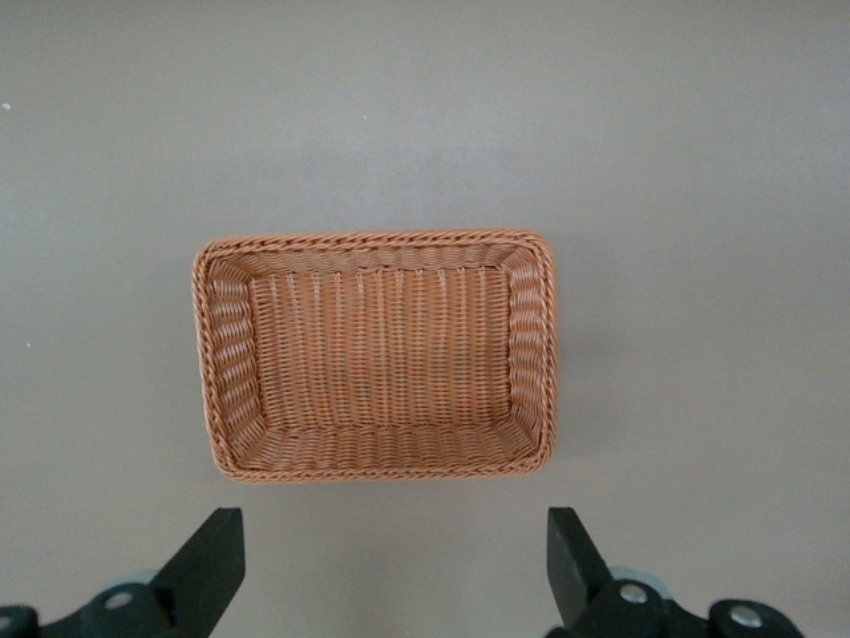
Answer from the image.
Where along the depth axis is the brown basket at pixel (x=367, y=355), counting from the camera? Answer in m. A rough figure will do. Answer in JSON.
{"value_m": 0.55}
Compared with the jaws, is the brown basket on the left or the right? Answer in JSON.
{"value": "left"}
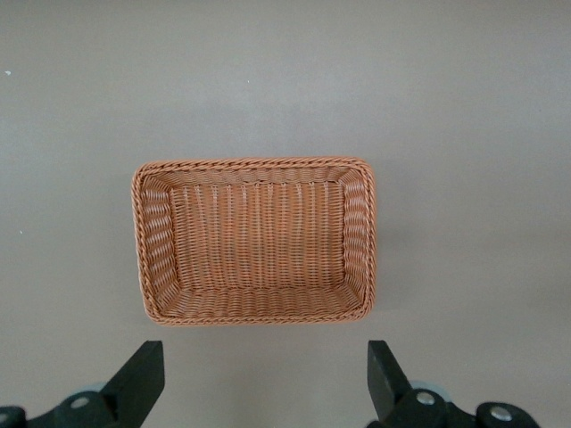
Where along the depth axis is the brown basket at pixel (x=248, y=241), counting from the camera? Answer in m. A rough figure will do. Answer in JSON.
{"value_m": 0.55}
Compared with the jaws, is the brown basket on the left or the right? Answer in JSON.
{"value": "left"}
